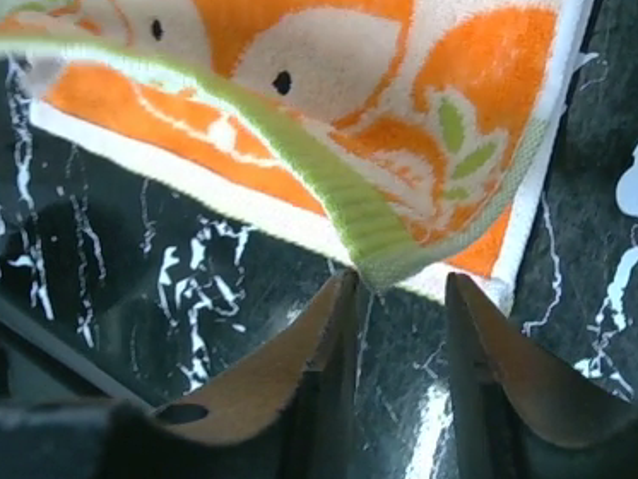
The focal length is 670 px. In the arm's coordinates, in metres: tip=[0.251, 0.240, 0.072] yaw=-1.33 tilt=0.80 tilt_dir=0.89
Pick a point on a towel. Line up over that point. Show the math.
Towel: at (301, 0)
Going straight down, the gripper lands at: (473, 243)
Gap right in the image ~ -0.070 m
Gap up in the image ~ 0.064 m
Image right, in the arm's axes = (cos(yaw), sin(yaw)) = (cos(-1.33), sin(-1.33)) = (0.238, -0.971)
Image up, in the arm's axes = (-sin(yaw), cos(yaw)) = (0.971, 0.238)
Move = gap right * image right + gap up * image up = -0.070 * (0.238, -0.971) + 0.064 * (0.971, 0.238) = (0.045, 0.083) m
Target = tip + move = (0.251, 0.240) + (0.045, 0.083) = (0.296, 0.323) m
Distance to move = sqrt(0.045**2 + 0.083**2) = 0.094 m
Lined up before the move (within 0.02 m)? 0.094 >= 0.02, so no
